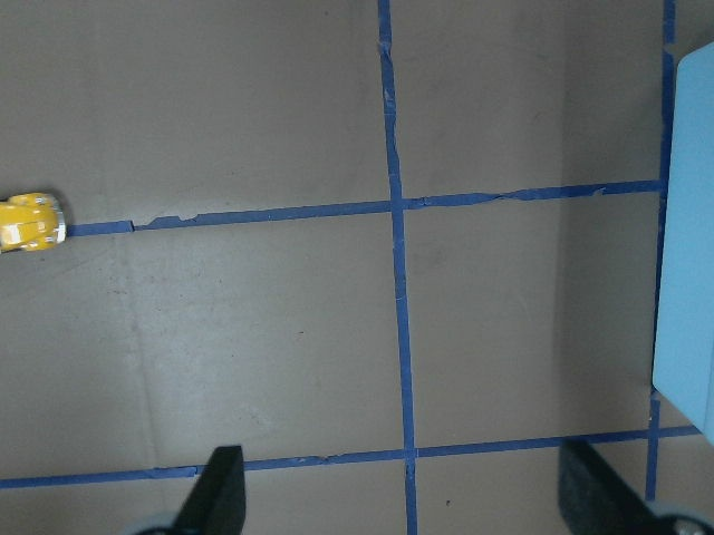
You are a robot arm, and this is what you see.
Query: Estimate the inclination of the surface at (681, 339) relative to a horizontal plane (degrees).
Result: 86°
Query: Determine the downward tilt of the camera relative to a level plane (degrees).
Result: 79°
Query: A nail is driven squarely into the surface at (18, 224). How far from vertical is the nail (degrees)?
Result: 16°
